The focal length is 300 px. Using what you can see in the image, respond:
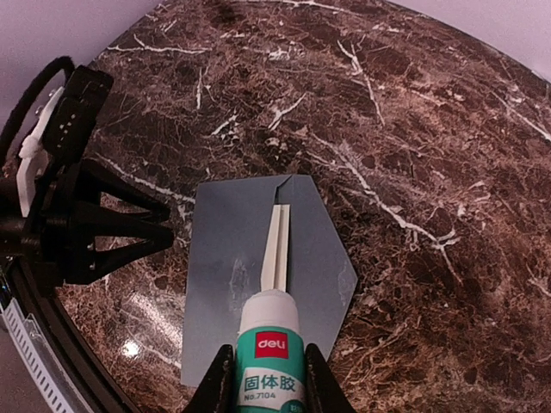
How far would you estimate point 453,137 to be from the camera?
29.7cm

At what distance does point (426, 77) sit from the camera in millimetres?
335

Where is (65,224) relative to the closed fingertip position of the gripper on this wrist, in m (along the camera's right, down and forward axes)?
(-0.126, -0.041, 0.060)

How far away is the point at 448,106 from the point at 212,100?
0.313m

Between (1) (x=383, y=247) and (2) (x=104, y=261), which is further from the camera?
(1) (x=383, y=247)

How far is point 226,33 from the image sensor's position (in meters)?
0.439

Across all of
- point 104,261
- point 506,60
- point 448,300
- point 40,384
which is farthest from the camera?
point 506,60

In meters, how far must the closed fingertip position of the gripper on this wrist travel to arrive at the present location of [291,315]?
0.017

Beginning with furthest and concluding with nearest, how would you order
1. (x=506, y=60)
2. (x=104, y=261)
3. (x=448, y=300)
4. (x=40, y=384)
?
1. (x=506, y=60)
2. (x=40, y=384)
3. (x=448, y=300)
4. (x=104, y=261)

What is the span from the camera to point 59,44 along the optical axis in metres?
0.457

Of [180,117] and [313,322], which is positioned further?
[180,117]

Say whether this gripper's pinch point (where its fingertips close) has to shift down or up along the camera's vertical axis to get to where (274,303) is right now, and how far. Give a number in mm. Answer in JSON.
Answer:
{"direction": "up", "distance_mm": 18}

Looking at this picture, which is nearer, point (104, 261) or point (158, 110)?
point (104, 261)

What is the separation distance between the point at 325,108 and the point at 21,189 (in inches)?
12.61

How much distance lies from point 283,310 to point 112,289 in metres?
0.283

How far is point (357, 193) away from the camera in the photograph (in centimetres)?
29.4

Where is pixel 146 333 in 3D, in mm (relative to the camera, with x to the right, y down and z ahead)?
(-128, 134, 276)

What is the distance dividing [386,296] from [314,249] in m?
0.083

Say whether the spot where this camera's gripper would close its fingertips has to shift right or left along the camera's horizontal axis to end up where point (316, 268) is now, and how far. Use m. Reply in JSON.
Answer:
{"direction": "right", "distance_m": 0.045}

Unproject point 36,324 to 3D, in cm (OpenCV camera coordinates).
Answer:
(-32.0, 16.3, 29.9)

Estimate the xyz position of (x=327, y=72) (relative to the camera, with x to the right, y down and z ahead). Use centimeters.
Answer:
(8.1, -18.0, 36.3)

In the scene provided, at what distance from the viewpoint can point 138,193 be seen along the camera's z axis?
219mm

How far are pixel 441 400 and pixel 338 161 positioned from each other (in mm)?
269

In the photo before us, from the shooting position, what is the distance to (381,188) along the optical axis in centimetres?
29.1

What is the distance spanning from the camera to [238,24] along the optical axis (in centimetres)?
44.5

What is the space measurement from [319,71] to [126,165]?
0.291 meters

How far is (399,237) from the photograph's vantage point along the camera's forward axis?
0.269 meters
